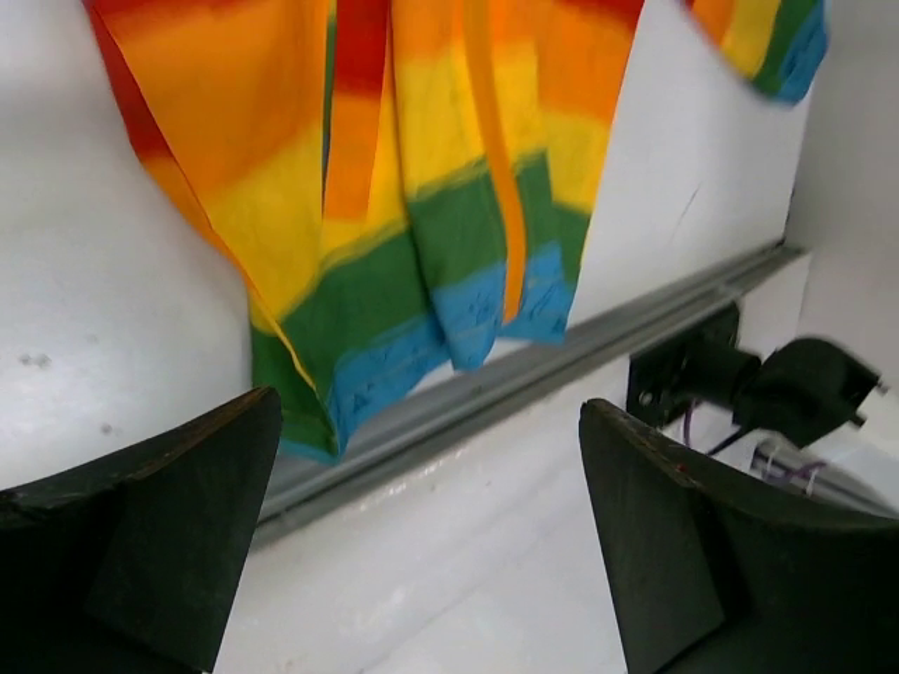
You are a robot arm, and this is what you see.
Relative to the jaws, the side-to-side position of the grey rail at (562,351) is 92 millimetres to the right.
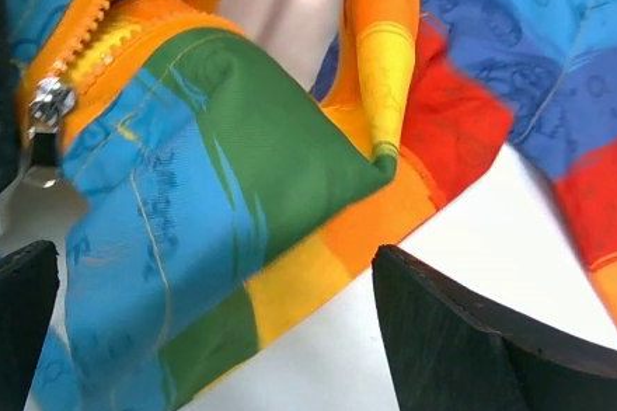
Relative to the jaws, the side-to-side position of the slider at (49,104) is 41 millimetres to the left.
